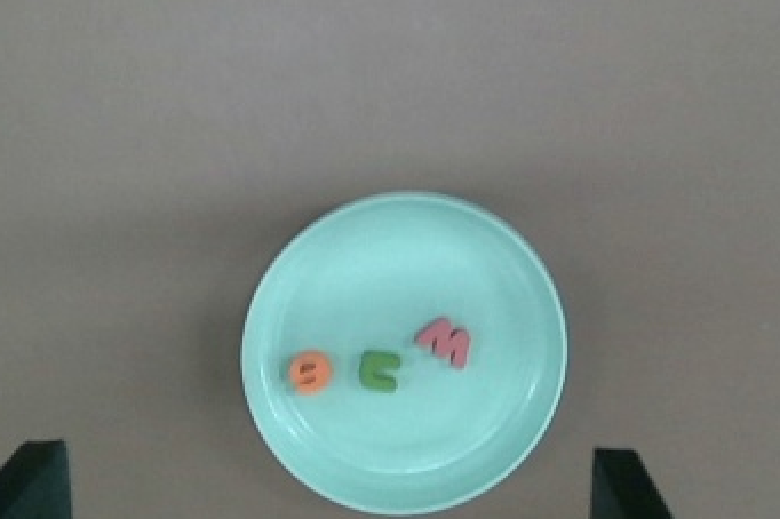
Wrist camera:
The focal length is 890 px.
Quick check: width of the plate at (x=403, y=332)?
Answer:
19.8 centimeters
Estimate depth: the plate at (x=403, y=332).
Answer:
56.0 centimeters
